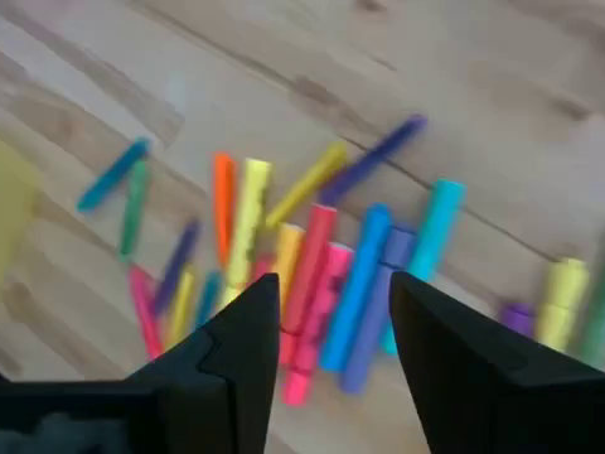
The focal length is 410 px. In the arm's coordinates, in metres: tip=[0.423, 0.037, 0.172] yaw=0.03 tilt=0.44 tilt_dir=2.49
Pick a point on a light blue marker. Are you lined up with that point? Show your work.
Light blue marker: pixel (450, 191)
Spot straight below the gripper: (409, 232)
Gap right in the image ≈ 0.024 m
Gap up in the image ≈ 0.027 m
Image right, in the arm's axes = (cos(yaw), sin(yaw)) = (cos(0.03), sin(0.03)) = (1.000, 0.030)
Image up, in the arm's axes = (-sin(yaw), cos(yaw)) = (-0.030, 1.000)
Move = gap right × image right + gap up × image up = 0.024 × (1.000, 0.030) + 0.027 × (-0.030, 1.000) = (0.023, 0.028) m
Goal = tip + move = (0.423, 0.037) + (0.023, 0.028) = (0.446, 0.065) m
Length of the move = √(0.023² + 0.028²) = 0.036 m
Lined up (within 0.02 m)? 0.036 ≥ 0.02, so no
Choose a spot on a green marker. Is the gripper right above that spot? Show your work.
Green marker: pixel (134, 208)
Spot straight below the gripper: (409, 232)
Gap right in the image ≈ -0.219 m
Gap up in the image ≈ 0.013 m
Image right, in the arm's axes = (cos(yaw), sin(yaw)) = (cos(0.03), sin(0.03)) = (1.000, 0.030)
Image up, in the arm's axes = (-sin(yaw), cos(yaw)) = (-0.030, 1.000)
Move = gap right × image right + gap up × image up = -0.219 × (1.000, 0.030) + 0.013 × (-0.030, 1.000) = (-0.219, 0.006) m
Goal = tip + move = (0.423, 0.037) + (-0.219, 0.006) = (0.204, 0.043) m
Length of the move = √((-0.219)² + 0.006²) = 0.219 m
Lined up (within 0.02 m)? 0.219 ≥ 0.02, so no
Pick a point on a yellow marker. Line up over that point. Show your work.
Yellow marker: pixel (329, 163)
Spot straight below the gripper: (409, 232)
Gap right in the image ≈ -0.056 m
Gap up in the image ≈ 0.046 m
Image right, in the arm's axes = (cos(yaw), sin(yaw)) = (cos(0.03), sin(0.03)) = (1.000, 0.030)
Image up, in the arm's axes = (-sin(yaw), cos(yaw)) = (-0.030, 1.000)
Move = gap right × image right + gap up × image up = -0.056 × (1.000, 0.030) + 0.046 × (-0.030, 1.000) = (-0.057, 0.044) m
Goal = tip + move = (0.423, 0.037) + (-0.057, 0.044) = (0.366, 0.081) m
Length of the move = √((-0.057)² + 0.044²) = 0.072 m
Lined up before the move (within 0.02 m)? 0.072 ≥ 0.02, so no
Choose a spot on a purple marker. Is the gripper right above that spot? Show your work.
Purple marker: pixel (397, 252)
Spot straight below the gripper: (409, 232)
Gap right in the image ≈ -0.007 m
Gap up in the image ≈ -0.013 m
Image right, in the arm's axes = (cos(yaw), sin(yaw)) = (cos(0.03), sin(0.03)) = (1.000, 0.030)
Image up, in the arm's axes = (-sin(yaw), cos(yaw)) = (-0.030, 1.000)
Move = gap right × image right + gap up × image up = -0.007 × (1.000, 0.030) + (-0.013) × (-0.030, 1.000) = (-0.007, -0.013) m
Goal = tip + move = (0.423, 0.037) + (-0.007, -0.013) = (0.416, 0.024) m
Length of the move = √((-0.007)² + (-0.013)²) = 0.015 m
Lined up (within 0.02 m)? 0.015 < 0.02, so yes
